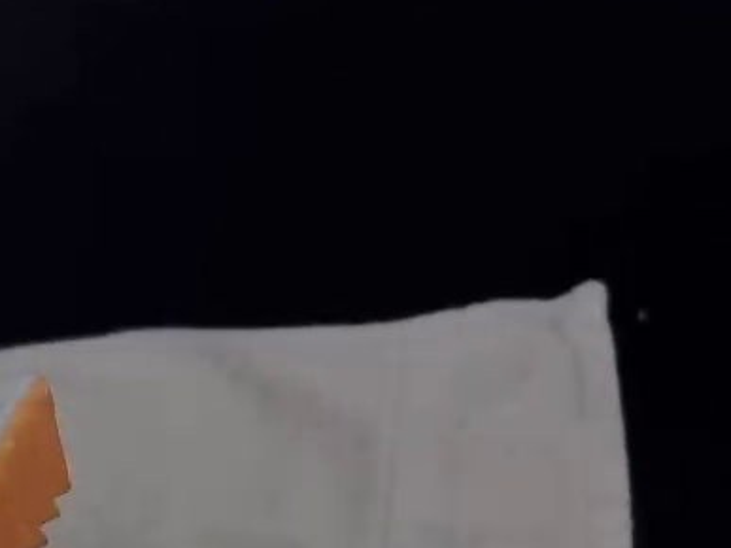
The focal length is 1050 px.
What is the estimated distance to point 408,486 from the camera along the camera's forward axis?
353 mm

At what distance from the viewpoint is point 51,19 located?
2.178ft

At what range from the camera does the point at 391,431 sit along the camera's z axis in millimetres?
369

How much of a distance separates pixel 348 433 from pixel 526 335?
2.89 inches

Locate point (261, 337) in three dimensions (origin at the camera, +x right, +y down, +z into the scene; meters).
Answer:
(-0.042, 0.025, 0.418)

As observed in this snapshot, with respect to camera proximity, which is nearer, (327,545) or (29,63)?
(327,545)

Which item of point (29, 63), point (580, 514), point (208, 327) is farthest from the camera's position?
point (29, 63)

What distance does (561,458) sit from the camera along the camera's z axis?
13.42 inches

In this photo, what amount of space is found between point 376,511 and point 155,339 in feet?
0.448

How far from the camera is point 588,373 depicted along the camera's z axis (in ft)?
1.175

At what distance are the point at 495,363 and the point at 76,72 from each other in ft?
1.166

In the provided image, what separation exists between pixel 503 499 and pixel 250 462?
98 mm

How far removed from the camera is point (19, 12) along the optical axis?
691mm

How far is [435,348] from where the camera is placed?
386mm

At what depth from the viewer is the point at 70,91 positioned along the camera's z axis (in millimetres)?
593

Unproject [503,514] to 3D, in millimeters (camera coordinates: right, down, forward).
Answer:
(45, 80, 335)

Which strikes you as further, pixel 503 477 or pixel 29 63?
pixel 29 63

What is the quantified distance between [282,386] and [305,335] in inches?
0.96

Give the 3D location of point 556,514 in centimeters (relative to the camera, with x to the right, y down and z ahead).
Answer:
(6.1, 7.9, 32.8)

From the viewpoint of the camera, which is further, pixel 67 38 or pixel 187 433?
pixel 67 38

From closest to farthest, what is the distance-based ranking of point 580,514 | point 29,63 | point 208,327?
1. point 580,514
2. point 208,327
3. point 29,63

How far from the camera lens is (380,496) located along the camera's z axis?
0.354m

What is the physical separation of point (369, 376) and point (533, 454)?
0.241 feet
